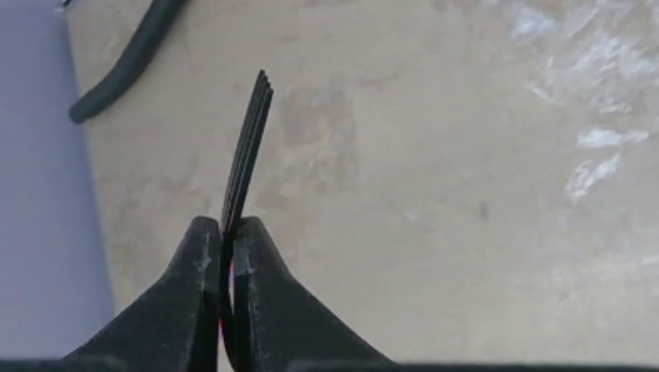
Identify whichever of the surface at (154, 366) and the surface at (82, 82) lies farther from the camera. surface at (82, 82)
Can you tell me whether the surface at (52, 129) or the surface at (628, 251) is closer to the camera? surface at (628, 251)
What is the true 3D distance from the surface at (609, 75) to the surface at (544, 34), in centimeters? 4.1
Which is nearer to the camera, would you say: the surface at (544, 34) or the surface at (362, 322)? surface at (544, 34)
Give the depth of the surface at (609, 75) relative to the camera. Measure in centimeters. 37.3
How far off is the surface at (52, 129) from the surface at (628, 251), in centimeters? 64.2
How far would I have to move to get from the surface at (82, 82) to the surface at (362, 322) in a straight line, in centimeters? 45.3
